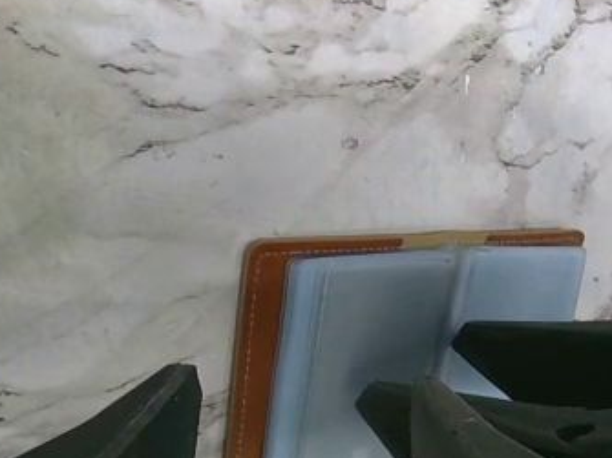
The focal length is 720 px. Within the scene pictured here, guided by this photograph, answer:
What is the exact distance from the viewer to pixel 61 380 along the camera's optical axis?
0.636ft

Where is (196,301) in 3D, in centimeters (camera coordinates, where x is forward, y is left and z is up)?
(21.1, 3.2, -2.2)

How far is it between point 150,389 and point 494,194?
178 millimetres

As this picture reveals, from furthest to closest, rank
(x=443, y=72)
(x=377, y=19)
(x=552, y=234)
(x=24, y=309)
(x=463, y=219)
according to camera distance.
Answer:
(x=552, y=234)
(x=463, y=219)
(x=443, y=72)
(x=377, y=19)
(x=24, y=309)

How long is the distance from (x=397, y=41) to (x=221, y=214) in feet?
0.251

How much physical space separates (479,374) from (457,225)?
6.2 centimetres

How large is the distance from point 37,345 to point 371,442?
0.125 meters

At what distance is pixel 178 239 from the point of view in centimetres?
20.2

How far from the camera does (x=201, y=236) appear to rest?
20.6 cm

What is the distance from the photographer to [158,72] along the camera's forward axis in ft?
0.611

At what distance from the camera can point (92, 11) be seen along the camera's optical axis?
0.174m

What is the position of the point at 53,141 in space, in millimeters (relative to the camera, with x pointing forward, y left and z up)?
(177, 61, 21)

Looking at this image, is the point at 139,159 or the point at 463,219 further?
the point at 463,219

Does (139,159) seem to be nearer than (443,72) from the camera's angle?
Yes

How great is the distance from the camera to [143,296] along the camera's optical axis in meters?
0.201

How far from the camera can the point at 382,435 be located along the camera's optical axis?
0.726ft

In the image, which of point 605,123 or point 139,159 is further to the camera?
point 605,123

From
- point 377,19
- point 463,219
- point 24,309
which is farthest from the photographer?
point 463,219

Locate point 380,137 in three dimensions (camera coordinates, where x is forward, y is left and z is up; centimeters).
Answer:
(23.2, -2.4, 2.9)

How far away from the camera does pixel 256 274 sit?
216 mm

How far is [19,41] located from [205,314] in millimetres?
89

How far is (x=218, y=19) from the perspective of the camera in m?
0.192

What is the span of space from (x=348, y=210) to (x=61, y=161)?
0.302 ft
